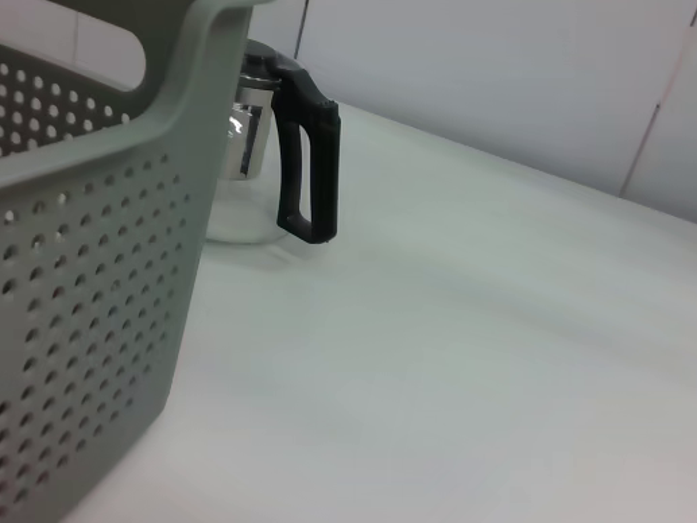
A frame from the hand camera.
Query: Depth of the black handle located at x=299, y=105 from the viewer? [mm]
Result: 497 mm
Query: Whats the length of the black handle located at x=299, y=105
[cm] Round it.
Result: 11 cm
